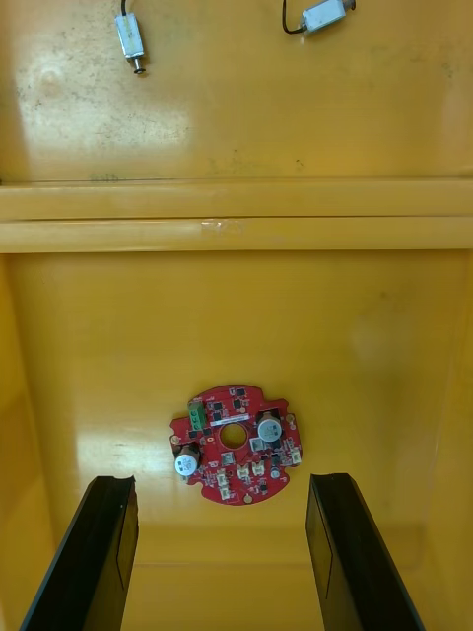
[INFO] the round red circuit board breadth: 3.4 inches
